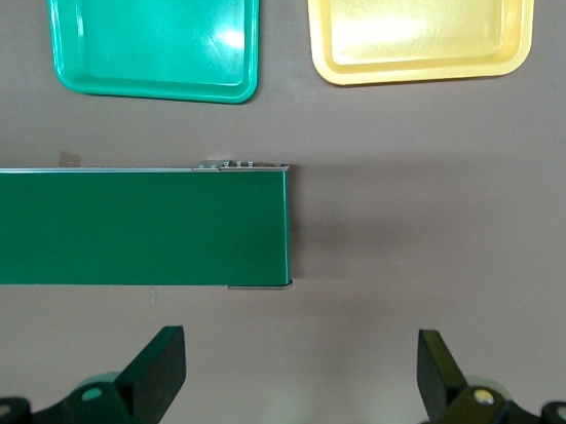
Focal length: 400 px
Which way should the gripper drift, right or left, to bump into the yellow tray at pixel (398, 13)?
right
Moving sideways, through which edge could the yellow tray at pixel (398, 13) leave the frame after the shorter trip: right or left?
right
